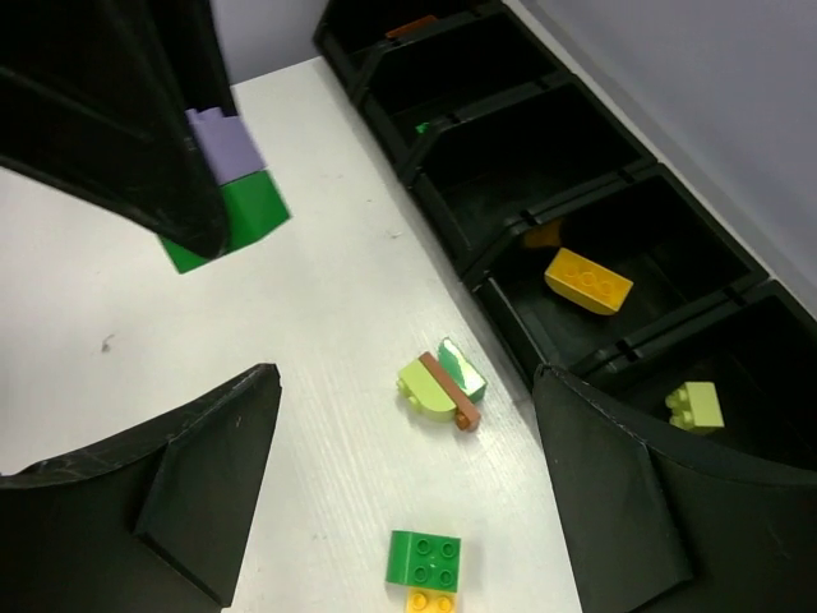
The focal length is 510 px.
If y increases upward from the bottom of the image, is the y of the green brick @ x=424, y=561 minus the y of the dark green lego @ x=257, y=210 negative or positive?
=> negative
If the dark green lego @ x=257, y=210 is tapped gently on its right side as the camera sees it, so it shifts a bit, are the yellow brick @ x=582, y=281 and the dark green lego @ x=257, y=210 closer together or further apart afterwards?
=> further apart
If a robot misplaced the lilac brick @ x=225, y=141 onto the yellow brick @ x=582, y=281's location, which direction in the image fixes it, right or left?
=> left
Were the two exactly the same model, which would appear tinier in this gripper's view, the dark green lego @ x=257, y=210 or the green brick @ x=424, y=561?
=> the green brick
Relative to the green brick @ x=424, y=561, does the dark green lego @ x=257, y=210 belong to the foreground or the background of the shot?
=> the foreground
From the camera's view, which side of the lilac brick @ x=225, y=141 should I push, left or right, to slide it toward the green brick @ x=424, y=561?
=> left
